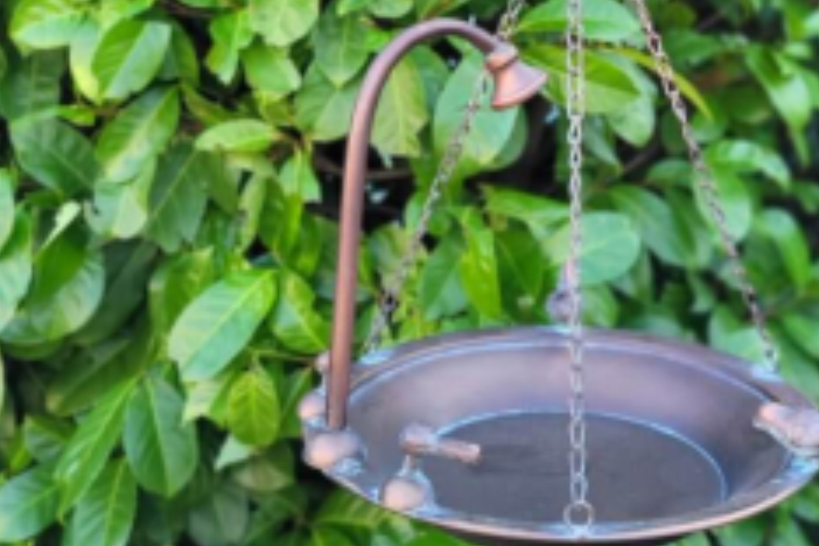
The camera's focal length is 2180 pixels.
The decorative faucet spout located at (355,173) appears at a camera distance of one thousand ninety-four millimetres.
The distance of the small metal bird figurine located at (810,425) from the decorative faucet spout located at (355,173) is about two hundred fifty-nine millimetres.
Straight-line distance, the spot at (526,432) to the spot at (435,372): sixty-one millimetres.
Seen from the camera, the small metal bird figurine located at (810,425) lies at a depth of one thousand seventy-nine millimetres.
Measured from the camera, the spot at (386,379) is one thousand one hundred sixty millimetres away.
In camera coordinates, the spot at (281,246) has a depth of one thousand three hundred sixty-eight millimetres.
